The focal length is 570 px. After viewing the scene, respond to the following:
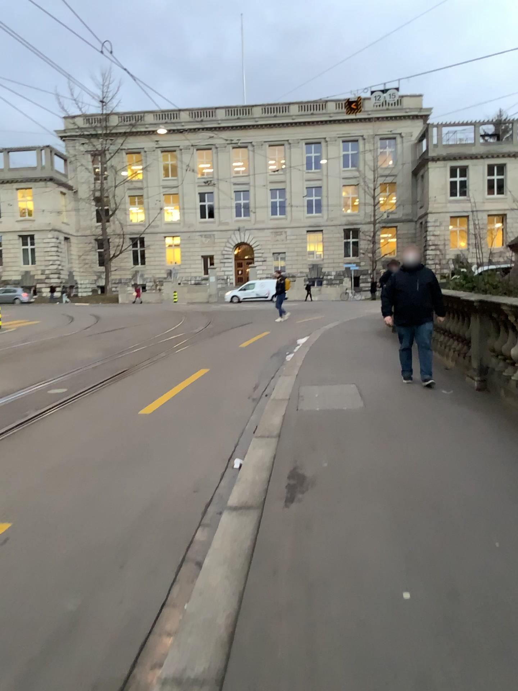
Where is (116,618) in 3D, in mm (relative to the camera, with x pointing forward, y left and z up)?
(2660, 661, -1305)

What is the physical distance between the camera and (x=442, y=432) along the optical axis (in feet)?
16.4

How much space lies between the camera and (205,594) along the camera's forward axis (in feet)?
9.00

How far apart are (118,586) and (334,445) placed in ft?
7.52

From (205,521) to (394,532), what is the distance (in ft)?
4.12

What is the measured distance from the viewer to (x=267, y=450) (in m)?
4.82

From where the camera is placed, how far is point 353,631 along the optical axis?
2.32 metres

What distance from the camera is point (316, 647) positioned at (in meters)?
2.25

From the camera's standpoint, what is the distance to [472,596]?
2.52 m

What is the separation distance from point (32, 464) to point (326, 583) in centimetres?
305

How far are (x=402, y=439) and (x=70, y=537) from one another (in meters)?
2.72

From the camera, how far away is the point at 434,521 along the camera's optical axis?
3.28 metres

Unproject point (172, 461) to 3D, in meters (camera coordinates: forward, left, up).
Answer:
(4.86, 0.72, -1.05)

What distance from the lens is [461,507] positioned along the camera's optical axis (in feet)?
11.3

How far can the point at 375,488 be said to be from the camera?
12.4 feet

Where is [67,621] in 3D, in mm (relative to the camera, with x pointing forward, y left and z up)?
(2639, 880, -1307)
